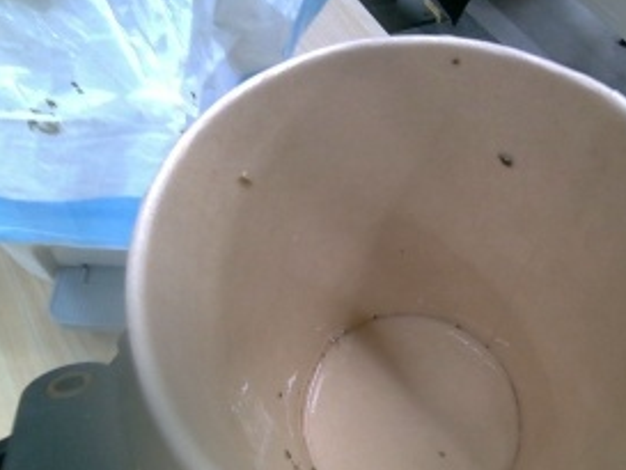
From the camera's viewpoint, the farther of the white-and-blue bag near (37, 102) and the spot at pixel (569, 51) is the spot at pixel (569, 51).
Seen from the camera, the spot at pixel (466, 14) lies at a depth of 170.8 centimeters.
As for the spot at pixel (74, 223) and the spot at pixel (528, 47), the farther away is the spot at pixel (528, 47).
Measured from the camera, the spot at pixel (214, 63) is 16.7 centimeters away.
